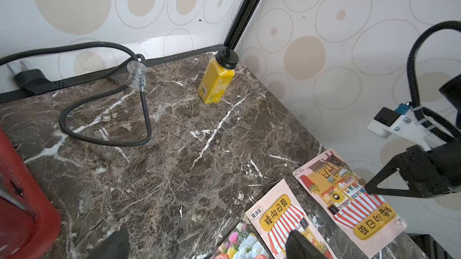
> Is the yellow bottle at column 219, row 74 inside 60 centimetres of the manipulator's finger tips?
Yes.
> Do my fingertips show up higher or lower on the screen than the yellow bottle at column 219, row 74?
Lower.
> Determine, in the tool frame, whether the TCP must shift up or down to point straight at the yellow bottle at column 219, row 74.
Up.
